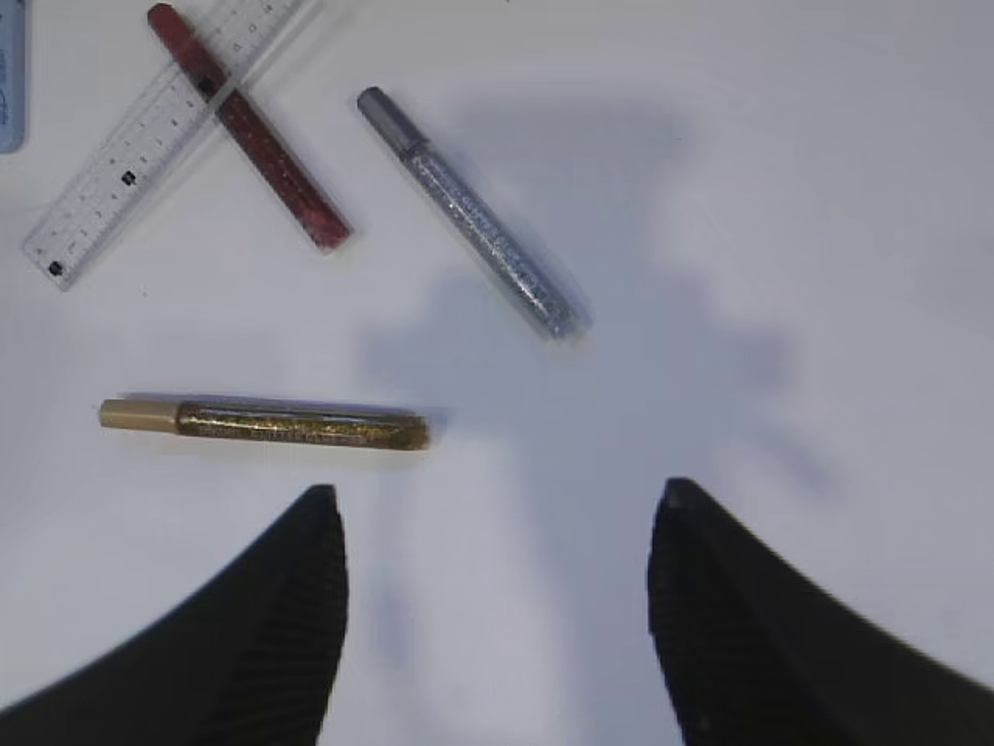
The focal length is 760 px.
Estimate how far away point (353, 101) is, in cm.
32.2
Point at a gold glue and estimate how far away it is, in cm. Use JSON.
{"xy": [264, 421], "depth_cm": 29.6}
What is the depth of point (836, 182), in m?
0.300
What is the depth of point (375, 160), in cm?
31.7
